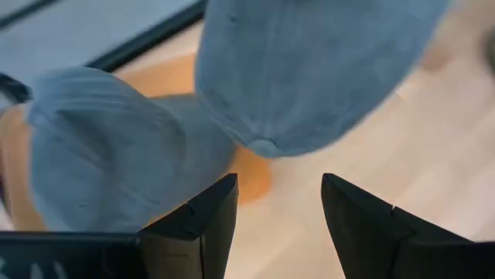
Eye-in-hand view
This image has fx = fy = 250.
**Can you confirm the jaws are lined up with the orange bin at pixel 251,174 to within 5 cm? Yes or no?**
No.

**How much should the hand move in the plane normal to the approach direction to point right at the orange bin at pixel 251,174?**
0.8 cm left; 9.8 cm down.

